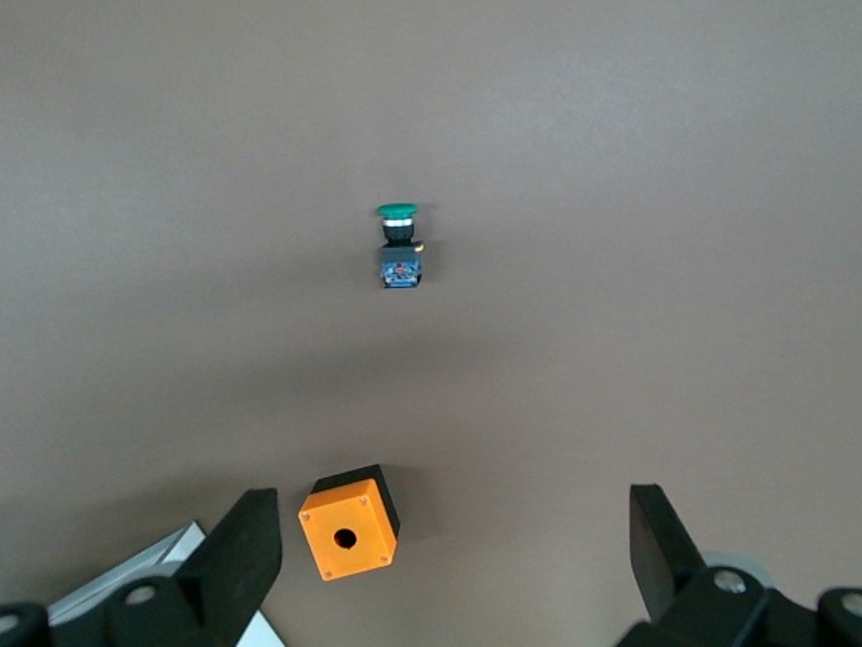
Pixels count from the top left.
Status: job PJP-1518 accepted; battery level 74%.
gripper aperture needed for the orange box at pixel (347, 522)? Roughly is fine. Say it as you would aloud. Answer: Three inches
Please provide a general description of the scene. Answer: An orange and black box with a round hole in its face rests on a plain grey surface, and a small component with a green cap, a black body and a blue section lies farther away. Two black gripper fingers extend into view from the lower left and lower right. A white object is partly visible behind the left finger.
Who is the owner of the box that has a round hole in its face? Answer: The owner of the box cannot be determined from the photo.
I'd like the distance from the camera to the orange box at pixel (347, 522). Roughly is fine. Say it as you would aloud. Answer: Twenty-three inches
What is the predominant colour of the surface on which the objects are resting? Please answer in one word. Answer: Grey
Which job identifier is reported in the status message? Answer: PJP-1518
